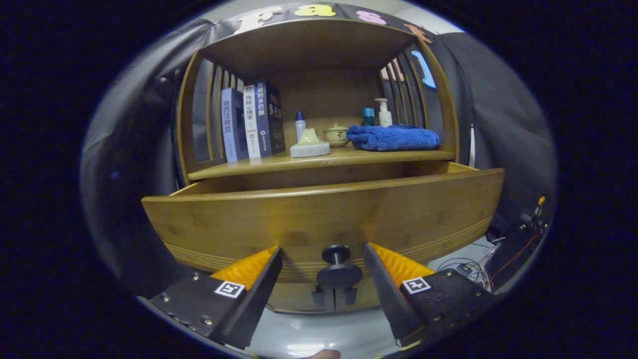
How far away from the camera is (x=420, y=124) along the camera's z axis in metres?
0.357

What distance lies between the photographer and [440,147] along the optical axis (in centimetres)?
28.0

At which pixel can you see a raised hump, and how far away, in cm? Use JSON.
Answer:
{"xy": [310, 144], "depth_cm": 27.6}

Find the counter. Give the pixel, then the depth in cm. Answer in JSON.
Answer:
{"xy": [259, 167], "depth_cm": 24.4}

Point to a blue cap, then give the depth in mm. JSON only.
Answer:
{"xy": [299, 115], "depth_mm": 443}

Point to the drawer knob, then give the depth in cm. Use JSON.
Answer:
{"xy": [336, 255], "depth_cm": 14.1}

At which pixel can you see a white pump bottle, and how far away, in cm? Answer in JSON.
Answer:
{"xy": [384, 112], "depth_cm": 46.5}

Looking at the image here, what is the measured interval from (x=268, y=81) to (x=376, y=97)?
0.406m

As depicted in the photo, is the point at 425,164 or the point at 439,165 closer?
the point at 439,165

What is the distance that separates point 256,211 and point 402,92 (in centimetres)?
53.6

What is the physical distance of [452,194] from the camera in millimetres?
137

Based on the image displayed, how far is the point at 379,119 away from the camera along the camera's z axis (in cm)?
49.0

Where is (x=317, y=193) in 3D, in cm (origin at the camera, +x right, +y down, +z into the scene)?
(-0.3, 0.6, 13.1)

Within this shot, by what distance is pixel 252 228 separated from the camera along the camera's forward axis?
0.140 meters

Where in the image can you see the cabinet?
(319, 45)

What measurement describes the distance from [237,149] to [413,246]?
448 millimetres

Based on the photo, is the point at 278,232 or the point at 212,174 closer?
the point at 278,232

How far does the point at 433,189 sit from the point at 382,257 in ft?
0.294

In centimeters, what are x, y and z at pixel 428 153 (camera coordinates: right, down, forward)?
(20.4, -7.1, 25.9)

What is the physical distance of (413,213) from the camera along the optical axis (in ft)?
0.461

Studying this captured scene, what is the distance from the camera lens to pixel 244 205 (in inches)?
5.23

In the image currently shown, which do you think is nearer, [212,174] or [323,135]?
[212,174]

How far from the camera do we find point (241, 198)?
0.131 meters
